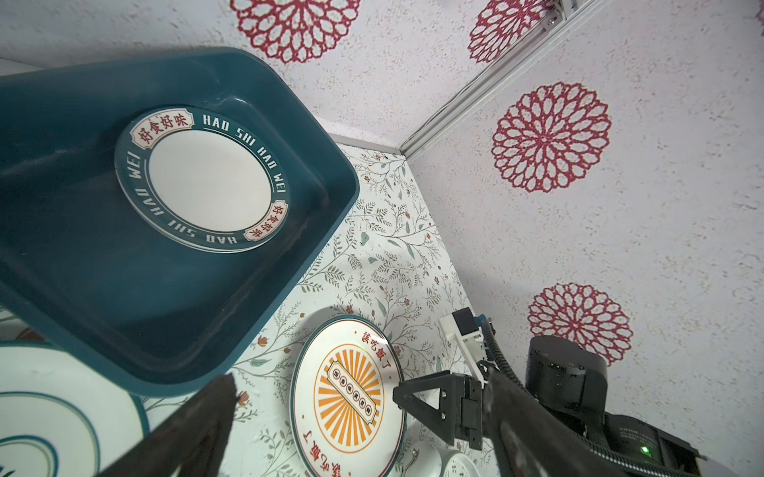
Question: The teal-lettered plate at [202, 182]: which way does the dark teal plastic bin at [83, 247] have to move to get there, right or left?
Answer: right

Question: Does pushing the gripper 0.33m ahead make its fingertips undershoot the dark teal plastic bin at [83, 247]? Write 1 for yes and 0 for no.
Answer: 0

